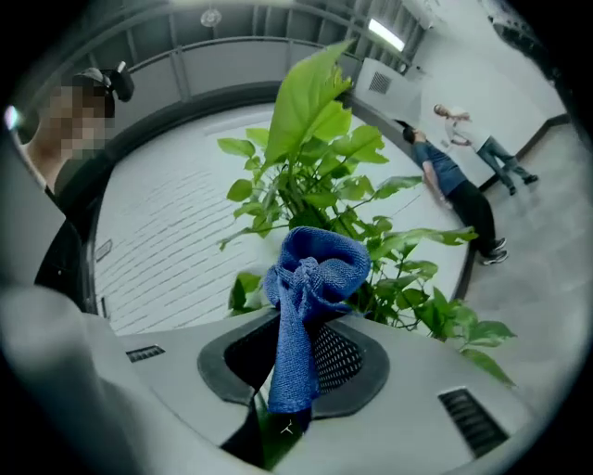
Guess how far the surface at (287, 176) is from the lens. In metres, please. roughly 0.271 m
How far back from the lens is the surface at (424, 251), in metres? roughly 0.951 m
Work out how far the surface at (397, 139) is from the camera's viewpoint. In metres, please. roughly 1.508 m
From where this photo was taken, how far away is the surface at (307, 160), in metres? roughly 0.422 m
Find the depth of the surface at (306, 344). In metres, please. roughly 0.076 m
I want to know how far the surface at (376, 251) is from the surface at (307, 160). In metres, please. roughly 0.349 m
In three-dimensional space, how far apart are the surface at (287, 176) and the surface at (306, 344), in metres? roughly 0.274 m
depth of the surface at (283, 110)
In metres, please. roughly 0.156 m
